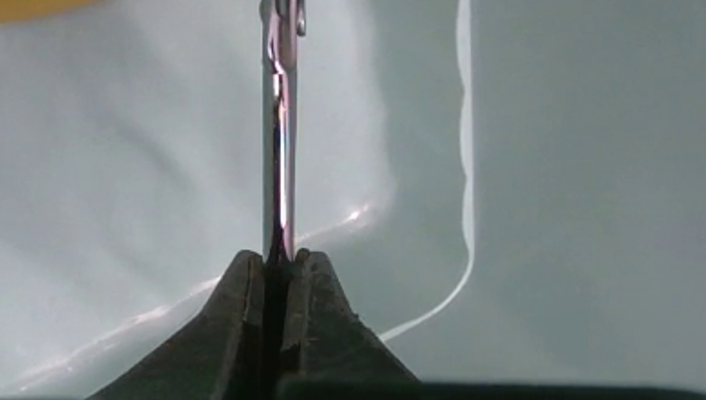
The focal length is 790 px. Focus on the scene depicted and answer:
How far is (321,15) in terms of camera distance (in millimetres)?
204

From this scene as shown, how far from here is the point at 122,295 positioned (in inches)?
9.22

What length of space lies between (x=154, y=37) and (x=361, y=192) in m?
0.093

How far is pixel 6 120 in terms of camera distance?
181 mm

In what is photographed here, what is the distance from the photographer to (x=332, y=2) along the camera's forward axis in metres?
0.204

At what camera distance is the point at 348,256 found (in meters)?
0.263

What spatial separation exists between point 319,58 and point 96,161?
0.065 metres

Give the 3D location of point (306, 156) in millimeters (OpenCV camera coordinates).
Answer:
(-14, -13, 235)

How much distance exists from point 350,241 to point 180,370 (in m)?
0.179

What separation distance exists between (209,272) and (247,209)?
2.5 cm

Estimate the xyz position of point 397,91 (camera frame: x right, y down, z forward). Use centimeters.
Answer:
(1.3, -3.3, 23.5)

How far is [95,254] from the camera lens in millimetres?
220

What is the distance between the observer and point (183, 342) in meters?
0.096

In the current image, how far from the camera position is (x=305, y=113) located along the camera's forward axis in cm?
22.3

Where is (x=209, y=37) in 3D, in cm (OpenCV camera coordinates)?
(-3.6, -4.1, 19.4)

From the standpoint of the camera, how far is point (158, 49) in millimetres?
190
